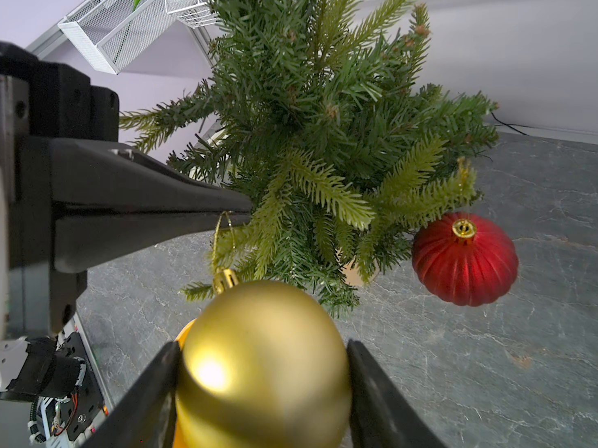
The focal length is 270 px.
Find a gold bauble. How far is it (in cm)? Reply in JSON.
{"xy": [263, 395], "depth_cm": 6.9}
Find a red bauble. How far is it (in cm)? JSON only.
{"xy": [465, 259], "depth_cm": 16.0}
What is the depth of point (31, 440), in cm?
50.3
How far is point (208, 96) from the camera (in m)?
0.185
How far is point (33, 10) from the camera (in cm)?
57.0
